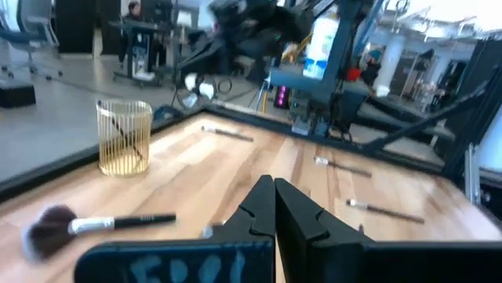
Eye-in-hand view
- The thin brush seen at (209, 129) stays put; if you carried the bushy-headed makeup brush seen at (49, 234) there, would you move it right or left across the image?
= right
- The thin brush seen at (209, 129) stays where it is. Does the silver ferrule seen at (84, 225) need to move up or down in the image to get there?
= up
- To place the bushy-headed makeup brush seen at (49, 234) at the thin brush seen at (209, 129), would a person move it down or up in the picture?
= up
- Which way does the thin brush seen at (209, 129) need to move relative to the camera to reach the silver ferrule, farther or closer?
= closer
- To reach where the thin brush seen at (209, 129) sits, must the bushy-headed makeup brush seen at (49, 234) move closer to the camera or farther from the camera?
= farther
